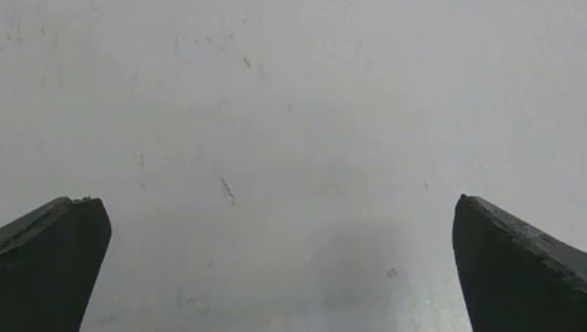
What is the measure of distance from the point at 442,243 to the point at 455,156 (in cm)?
3.1

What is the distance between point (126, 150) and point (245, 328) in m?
0.074

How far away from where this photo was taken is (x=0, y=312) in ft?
0.322

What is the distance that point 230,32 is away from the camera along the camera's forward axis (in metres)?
0.235

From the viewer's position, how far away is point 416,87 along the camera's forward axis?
229 millimetres

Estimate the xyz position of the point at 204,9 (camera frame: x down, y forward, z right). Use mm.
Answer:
(-60, 238, -35)

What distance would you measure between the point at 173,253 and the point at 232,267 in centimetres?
2.1

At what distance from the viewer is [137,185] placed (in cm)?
21.8

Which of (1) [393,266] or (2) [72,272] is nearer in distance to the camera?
(2) [72,272]

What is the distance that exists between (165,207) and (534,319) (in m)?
0.138

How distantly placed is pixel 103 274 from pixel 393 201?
101 millimetres

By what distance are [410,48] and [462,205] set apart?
100 millimetres

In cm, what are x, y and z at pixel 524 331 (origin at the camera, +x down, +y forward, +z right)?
(2.9, 11.1, 4.0)

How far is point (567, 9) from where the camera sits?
0.237 metres

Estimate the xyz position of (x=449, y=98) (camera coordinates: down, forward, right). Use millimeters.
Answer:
(-24, 228, 56)

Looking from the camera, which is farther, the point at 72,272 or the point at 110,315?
the point at 110,315

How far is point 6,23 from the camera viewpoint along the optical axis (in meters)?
0.235

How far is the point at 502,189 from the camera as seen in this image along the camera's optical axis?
0.218 metres

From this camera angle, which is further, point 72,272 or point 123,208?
point 123,208

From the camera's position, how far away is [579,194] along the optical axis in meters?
0.217

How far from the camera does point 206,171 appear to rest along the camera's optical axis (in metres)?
0.220
